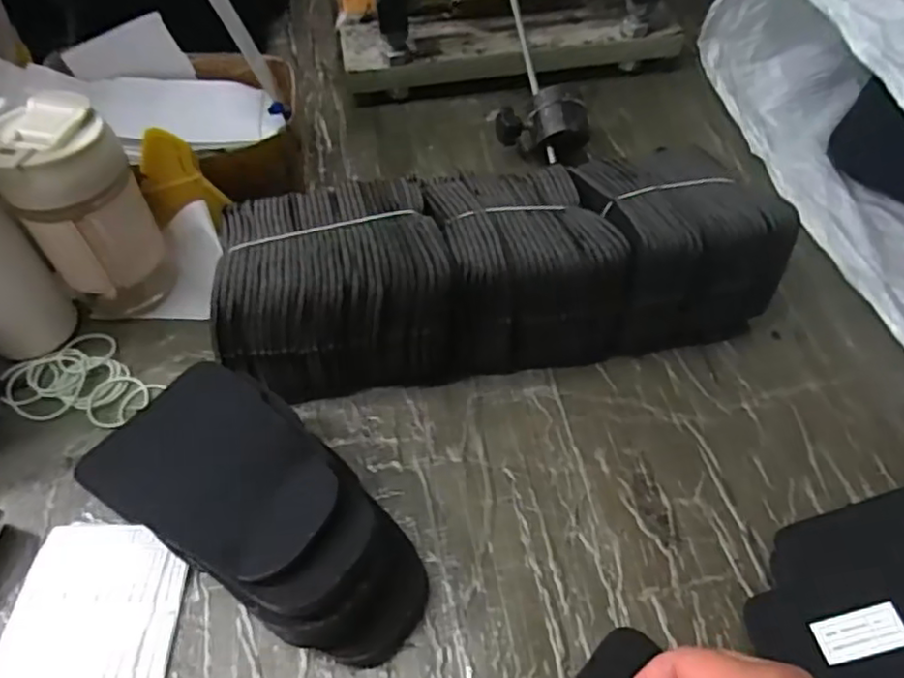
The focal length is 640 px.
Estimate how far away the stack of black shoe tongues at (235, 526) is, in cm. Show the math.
Opposite edges: (139, 411), (418, 624)
Actual span ≈ 20.7 cm
Apparent span = sqrt((418 - 139)^2 + (624 - 411)^2) = 351 px
Depth = focal length * actual span / apparent span = 640 * 20.7 / 351 = 37.7 cm
